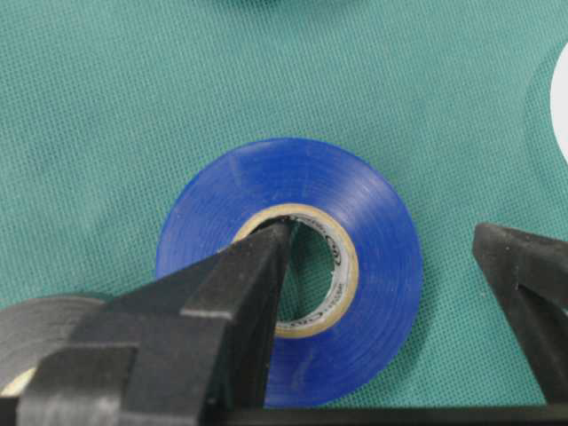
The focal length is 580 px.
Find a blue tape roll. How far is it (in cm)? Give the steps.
Position in the image: (354, 337)
Edges: (214, 160), (387, 364)
Apparent size = √((387 - 214)² + (364 - 160)²) = 267 px
True size ≈ 7.3 cm
Distance = focal length × true size / apparent size = 580 × 7.3 / 267 = 15.9 cm
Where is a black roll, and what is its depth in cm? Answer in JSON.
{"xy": [35, 328], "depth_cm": 14.6}
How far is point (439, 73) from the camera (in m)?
0.187
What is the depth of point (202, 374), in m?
0.073
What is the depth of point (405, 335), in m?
0.160
